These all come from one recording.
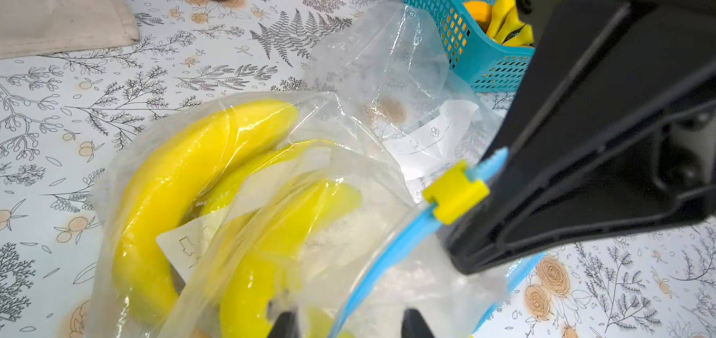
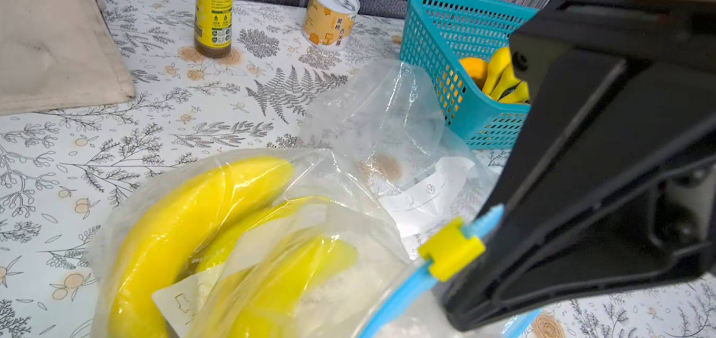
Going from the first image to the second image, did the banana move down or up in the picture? Down
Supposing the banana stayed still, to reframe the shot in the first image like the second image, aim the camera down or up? Up
